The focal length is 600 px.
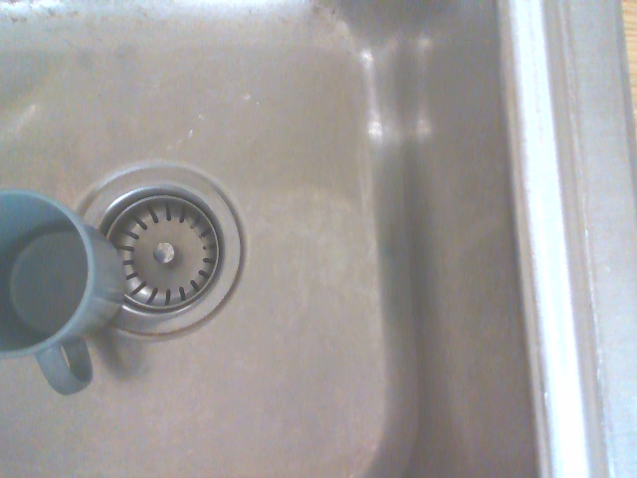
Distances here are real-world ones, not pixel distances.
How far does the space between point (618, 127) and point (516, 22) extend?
49 mm

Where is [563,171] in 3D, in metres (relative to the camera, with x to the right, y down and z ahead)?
(0.080, -0.020, 0.200)

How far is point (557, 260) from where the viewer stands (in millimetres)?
196

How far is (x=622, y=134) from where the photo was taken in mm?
200

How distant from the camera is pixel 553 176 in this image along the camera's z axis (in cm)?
19.9

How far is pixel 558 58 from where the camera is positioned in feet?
0.67

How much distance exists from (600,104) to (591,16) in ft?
0.10

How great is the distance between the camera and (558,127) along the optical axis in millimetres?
201

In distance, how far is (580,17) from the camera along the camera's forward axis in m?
0.20

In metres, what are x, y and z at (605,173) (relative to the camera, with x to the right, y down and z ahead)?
(0.094, -0.020, 0.200)

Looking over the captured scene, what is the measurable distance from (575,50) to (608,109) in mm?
22

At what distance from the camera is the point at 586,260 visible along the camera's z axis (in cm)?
19.9

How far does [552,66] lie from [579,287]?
7.4 centimetres

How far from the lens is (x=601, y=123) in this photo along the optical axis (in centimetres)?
20.1

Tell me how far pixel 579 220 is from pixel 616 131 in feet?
0.10

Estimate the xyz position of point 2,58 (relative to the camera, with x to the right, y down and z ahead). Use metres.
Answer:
(-0.158, -0.087, 0.303)

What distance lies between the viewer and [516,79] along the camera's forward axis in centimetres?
20.3
